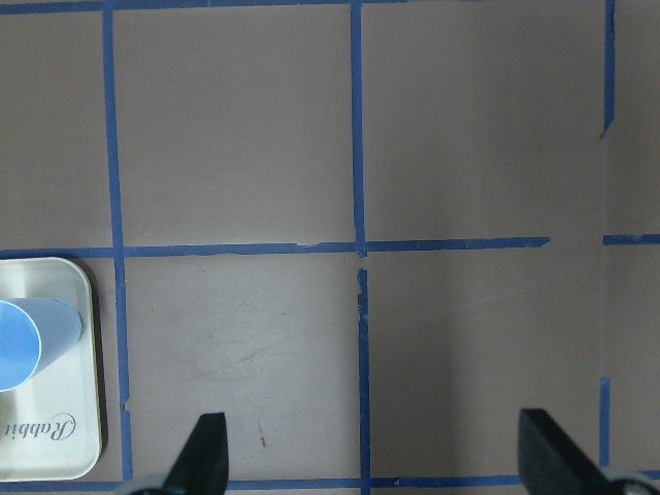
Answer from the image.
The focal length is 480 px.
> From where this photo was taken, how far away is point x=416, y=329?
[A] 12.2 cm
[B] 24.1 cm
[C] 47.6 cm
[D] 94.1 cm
C
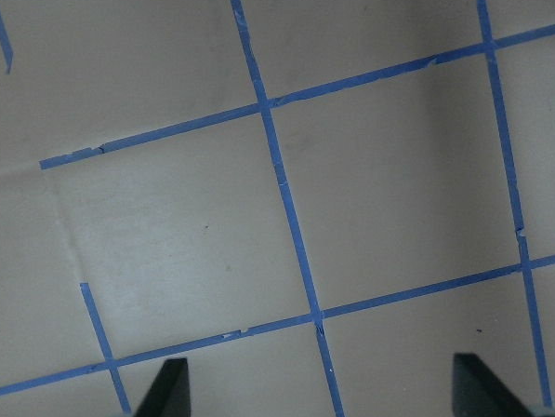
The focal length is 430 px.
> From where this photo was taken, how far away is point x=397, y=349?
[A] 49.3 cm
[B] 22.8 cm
A
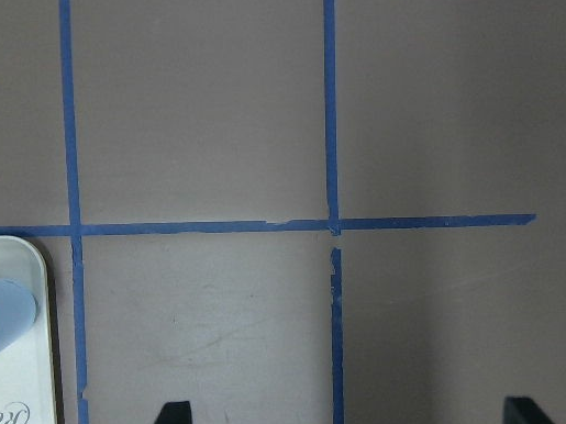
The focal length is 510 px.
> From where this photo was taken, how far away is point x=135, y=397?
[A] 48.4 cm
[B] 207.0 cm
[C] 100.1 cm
A
